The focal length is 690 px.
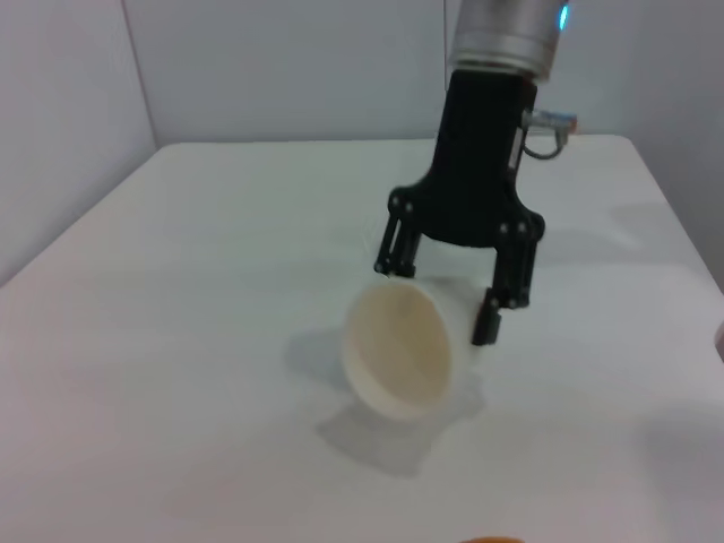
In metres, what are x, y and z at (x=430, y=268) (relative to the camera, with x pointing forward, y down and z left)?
(0.595, -0.005, -0.066)

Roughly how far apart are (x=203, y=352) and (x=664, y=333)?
330 mm

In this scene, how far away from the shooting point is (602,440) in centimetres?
40.2

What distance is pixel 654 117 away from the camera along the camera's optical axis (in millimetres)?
823

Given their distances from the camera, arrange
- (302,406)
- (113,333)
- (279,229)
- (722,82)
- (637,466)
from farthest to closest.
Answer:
(722,82) → (279,229) → (113,333) → (302,406) → (637,466)

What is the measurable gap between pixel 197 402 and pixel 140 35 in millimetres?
572

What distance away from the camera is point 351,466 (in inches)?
15.50

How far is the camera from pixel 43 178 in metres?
0.690

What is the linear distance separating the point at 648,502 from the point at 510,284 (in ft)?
0.439

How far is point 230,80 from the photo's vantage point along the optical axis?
2.856 ft

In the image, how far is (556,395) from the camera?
439 mm

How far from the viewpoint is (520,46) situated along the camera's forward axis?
0.372 meters

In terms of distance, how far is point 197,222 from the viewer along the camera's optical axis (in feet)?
2.307

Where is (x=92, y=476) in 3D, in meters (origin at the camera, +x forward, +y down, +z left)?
(0.398, 0.116, 0.150)

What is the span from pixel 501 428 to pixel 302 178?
45.7 centimetres

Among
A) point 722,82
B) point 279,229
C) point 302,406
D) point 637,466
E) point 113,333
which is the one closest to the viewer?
point 637,466

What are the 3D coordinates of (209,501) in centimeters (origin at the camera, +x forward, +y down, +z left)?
(37.7, 12.4, 7.9)

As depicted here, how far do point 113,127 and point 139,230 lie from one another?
0.644 feet

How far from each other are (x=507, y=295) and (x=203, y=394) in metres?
0.209

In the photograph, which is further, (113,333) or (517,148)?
(113,333)

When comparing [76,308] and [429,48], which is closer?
[76,308]

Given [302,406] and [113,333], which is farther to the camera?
[113,333]

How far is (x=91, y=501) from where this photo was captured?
38.3cm
